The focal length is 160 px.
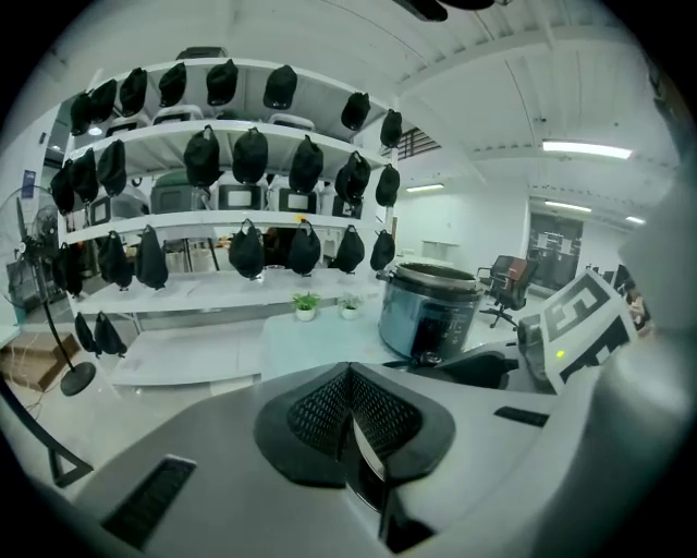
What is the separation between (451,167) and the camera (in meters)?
3.069

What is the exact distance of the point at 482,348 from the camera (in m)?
0.157

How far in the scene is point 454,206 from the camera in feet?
11.732

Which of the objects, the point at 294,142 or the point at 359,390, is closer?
the point at 359,390

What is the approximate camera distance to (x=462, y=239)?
354.2 cm

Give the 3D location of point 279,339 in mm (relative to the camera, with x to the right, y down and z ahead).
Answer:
(-187, 161, 427)

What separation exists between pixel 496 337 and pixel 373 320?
2083mm

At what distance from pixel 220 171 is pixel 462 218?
4.668 metres

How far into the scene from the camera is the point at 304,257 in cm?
75.7

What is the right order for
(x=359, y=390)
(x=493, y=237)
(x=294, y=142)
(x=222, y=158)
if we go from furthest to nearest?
(x=493, y=237)
(x=222, y=158)
(x=294, y=142)
(x=359, y=390)

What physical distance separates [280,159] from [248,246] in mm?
715

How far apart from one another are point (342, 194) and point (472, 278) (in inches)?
27.82

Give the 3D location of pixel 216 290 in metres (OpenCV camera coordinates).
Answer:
(-0.690, 0.046, 0.740)

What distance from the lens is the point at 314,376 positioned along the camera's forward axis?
8.4cm

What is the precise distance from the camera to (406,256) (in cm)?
190.2

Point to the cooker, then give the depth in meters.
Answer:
[430, 310], 0.305 meters

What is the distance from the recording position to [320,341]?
43.8 centimetres

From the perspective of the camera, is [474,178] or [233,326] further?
[474,178]
